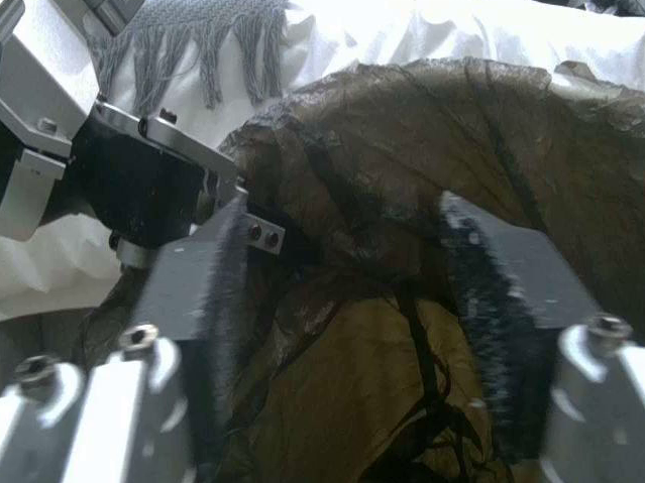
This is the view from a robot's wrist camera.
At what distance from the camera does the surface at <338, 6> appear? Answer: about 61.3 centimetres
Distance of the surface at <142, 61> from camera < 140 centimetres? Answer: yes
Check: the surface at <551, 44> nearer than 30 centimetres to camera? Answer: no
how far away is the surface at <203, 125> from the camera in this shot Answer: about 61.9 centimetres
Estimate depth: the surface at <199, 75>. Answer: about 61.9 centimetres
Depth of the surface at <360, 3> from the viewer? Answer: about 61.2 centimetres
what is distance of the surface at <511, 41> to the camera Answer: about 58.0 centimetres
